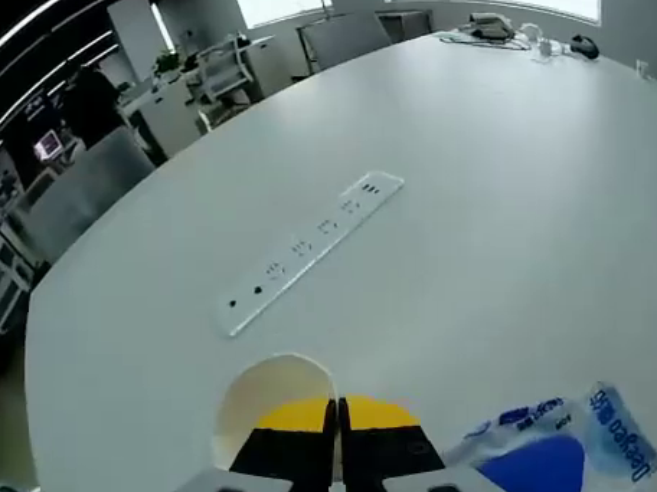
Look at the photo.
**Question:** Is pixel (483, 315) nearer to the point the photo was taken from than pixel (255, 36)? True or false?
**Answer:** True.

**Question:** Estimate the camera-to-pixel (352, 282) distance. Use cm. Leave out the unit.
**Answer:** 30.5

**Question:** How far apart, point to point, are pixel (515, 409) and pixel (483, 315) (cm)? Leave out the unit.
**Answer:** 9.1

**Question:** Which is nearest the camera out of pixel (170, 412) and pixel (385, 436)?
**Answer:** pixel (385, 436)

